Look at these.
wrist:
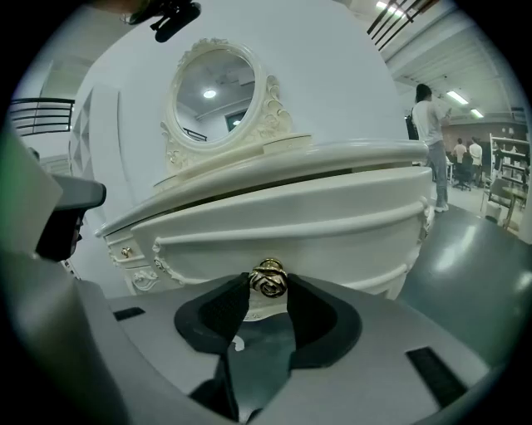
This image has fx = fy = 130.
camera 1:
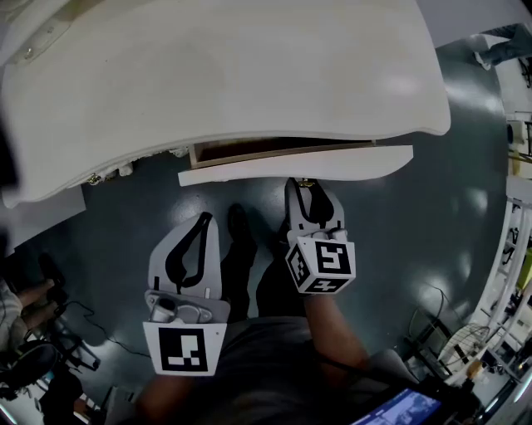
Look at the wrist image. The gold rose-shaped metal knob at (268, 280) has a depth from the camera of 9.1 centimeters.
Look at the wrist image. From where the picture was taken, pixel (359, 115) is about 41.9 centimeters away.
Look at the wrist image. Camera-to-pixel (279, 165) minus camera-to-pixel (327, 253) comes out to 3.3 centimeters.
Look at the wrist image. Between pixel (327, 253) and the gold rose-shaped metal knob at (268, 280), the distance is 5.0 centimeters.
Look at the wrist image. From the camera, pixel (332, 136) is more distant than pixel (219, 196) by 31.1 centimeters.
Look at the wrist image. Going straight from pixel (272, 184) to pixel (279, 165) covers 2.3 centimeters.
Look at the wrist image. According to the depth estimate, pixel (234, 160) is 43.9 centimeters from the camera.
